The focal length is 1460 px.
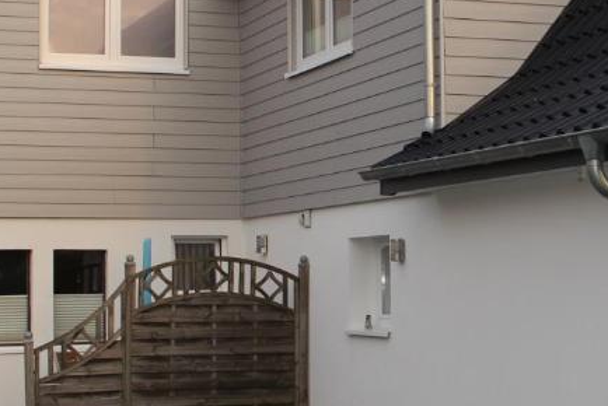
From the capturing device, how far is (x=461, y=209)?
461 inches

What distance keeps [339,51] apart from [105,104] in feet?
11.8

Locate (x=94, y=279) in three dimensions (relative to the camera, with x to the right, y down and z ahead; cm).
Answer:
(-234, 85, 1669)

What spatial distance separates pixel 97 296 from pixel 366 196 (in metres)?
4.43

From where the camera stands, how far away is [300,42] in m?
15.4

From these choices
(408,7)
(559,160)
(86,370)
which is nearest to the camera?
(559,160)

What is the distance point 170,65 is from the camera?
1692cm

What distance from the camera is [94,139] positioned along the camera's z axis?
16598 millimetres

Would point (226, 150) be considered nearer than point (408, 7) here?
No

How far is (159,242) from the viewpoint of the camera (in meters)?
16.8

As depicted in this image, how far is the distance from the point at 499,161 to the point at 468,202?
1512mm

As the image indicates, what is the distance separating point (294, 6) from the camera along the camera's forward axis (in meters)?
15.6

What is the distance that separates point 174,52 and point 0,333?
3698mm

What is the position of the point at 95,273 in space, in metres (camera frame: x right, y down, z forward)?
(-2.32, 0.79, 16.68)

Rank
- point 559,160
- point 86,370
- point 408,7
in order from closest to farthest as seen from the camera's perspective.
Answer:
point 559,160
point 408,7
point 86,370

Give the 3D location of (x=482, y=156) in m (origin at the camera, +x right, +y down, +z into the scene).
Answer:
(1.24, -0.32, 10.09)

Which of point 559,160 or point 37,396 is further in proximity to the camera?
point 37,396

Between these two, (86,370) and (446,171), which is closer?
(446,171)

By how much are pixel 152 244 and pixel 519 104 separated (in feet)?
21.9

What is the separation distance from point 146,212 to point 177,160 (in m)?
0.69

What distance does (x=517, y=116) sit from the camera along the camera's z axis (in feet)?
35.0

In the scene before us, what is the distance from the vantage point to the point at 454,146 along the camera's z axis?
431 inches

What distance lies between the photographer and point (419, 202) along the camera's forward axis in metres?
12.5
